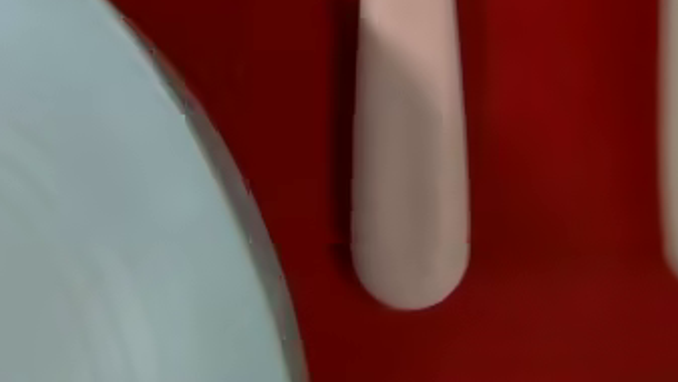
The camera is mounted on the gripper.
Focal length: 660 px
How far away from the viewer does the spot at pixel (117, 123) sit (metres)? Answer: That's 0.124 m.
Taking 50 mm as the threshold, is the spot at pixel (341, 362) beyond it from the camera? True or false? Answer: True.
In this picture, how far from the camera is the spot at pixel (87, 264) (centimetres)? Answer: Roughly 13.2 cm from the viewpoint.
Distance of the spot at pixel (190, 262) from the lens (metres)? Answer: Approximately 0.121 m.
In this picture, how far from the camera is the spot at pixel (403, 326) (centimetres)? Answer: Approximately 13.1 cm.
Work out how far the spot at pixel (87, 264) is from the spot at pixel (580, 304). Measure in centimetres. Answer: It's about 9.8 cm.
